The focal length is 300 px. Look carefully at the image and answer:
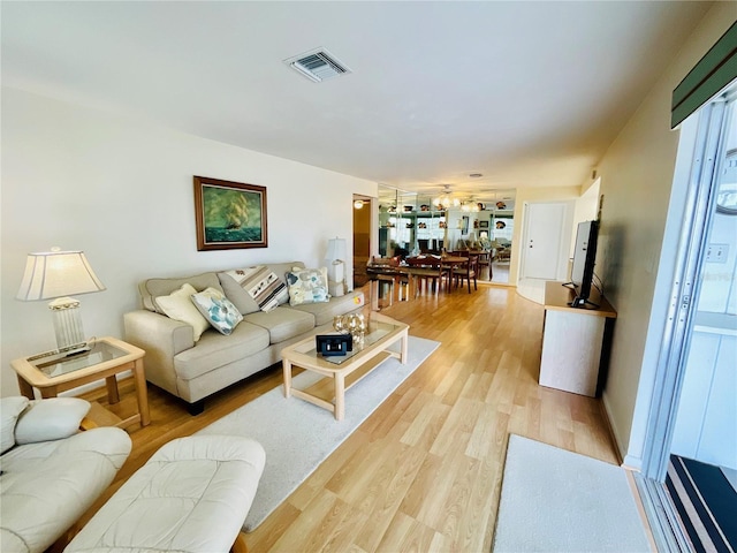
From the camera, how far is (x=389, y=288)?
5750 millimetres

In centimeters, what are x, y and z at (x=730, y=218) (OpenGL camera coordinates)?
(196, 32, -163)

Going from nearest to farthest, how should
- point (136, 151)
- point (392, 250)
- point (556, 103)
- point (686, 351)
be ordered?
point (686, 351) < point (556, 103) < point (136, 151) < point (392, 250)

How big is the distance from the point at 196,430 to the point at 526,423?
7.66 ft

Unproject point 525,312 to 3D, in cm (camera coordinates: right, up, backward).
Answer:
(257, -59, -493)

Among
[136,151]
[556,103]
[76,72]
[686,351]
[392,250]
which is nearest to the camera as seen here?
[686,351]

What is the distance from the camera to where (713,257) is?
171 cm

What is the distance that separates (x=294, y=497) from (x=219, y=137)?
328cm

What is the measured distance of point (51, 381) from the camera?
171 centimetres

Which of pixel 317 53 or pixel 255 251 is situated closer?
pixel 317 53

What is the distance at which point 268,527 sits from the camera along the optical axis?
4.65ft

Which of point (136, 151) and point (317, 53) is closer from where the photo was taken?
point (317, 53)

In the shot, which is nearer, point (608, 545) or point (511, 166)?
point (608, 545)

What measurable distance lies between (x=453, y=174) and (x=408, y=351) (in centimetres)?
325

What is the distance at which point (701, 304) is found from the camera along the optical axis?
5.81ft

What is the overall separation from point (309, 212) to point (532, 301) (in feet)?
14.3

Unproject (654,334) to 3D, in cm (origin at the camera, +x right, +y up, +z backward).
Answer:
(154, -31, -162)

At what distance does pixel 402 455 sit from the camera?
73.2 inches

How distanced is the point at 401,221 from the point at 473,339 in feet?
19.8

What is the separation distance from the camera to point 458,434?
2051 mm

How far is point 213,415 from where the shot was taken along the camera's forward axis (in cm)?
224

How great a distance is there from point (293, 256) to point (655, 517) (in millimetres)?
4177

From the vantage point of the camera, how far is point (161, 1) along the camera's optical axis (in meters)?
1.27
